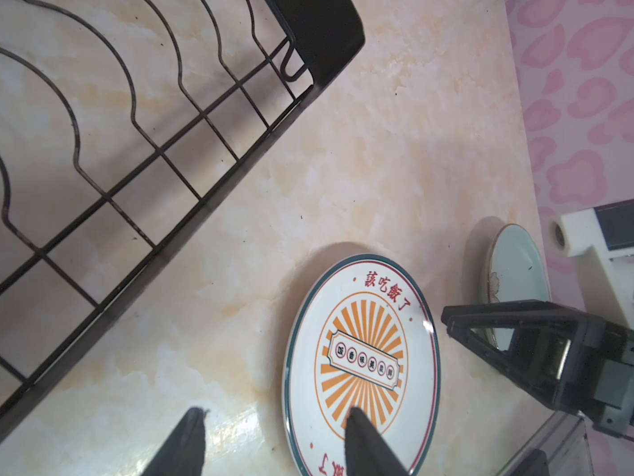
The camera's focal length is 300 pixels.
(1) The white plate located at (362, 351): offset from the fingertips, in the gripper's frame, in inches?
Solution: You'd move 3.1 inches right, 3.8 inches down and 5.1 inches forward.
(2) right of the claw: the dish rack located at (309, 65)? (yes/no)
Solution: Yes
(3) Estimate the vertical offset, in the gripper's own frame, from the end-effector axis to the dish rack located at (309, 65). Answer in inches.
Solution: The up/down offset of the dish rack located at (309, 65) from the tool axis, in the end effector's frame, is 4.1 inches up.
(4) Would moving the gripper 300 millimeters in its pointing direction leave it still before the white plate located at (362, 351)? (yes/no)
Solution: No
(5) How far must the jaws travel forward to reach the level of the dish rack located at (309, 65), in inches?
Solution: Around 7.8 inches to go.
